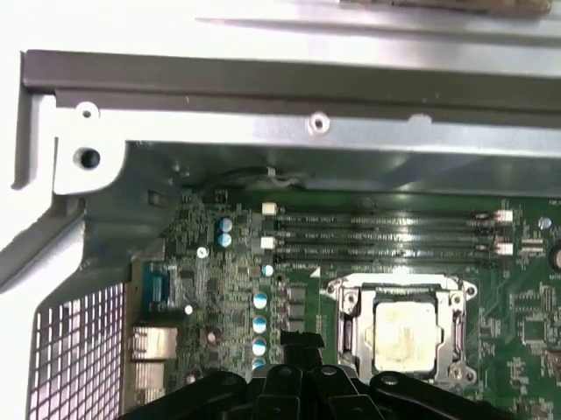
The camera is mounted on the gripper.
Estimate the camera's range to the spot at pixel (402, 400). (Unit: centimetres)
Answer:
10.1 cm, roughly.
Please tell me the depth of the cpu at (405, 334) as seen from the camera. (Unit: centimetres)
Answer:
22.0 cm.
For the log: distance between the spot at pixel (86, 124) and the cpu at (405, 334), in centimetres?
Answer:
21.3 cm or so.
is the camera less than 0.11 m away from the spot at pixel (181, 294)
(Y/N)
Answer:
N
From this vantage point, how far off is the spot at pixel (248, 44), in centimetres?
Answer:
It's 24.3 cm away.
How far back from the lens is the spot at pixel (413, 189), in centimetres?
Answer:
It's 22.2 cm away.
